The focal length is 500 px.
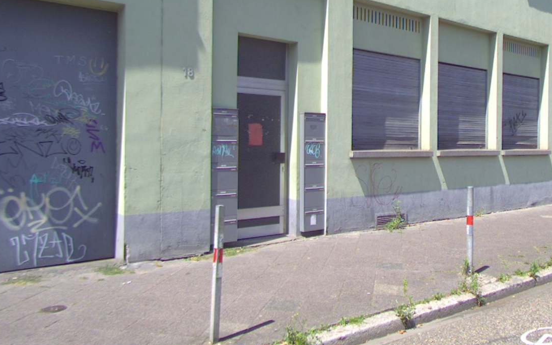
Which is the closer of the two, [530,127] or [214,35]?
[214,35]

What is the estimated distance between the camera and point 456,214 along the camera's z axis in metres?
9.00

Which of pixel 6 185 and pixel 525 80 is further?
pixel 525 80

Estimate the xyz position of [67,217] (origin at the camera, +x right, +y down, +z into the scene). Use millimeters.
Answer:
(-2255, 470, 5948)

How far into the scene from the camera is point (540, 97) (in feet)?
35.2

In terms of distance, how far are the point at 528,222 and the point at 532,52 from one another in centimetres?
424

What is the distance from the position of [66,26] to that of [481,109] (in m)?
7.49

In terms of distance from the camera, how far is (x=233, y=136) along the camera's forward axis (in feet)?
21.5

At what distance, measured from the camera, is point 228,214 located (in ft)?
21.7

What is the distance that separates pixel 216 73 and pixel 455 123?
4.97 metres

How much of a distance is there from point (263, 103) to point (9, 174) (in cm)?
310

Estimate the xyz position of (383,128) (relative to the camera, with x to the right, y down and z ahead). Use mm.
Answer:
(1796, -698, 8238)

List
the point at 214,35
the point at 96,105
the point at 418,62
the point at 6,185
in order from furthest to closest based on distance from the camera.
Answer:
the point at 418,62 → the point at 214,35 → the point at 96,105 → the point at 6,185

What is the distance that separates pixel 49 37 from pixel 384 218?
17.1 ft

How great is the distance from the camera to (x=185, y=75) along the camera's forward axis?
6.19 m

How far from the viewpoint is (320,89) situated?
24.4 ft

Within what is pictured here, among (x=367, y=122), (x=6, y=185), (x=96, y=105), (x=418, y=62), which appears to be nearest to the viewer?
(x=6, y=185)

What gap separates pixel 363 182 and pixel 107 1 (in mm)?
4289

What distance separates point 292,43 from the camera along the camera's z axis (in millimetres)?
7285

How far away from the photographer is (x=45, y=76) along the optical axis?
225 inches

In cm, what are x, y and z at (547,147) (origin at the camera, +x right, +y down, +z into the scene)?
(612, -53, 1069)

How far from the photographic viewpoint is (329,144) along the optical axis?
7.41 metres
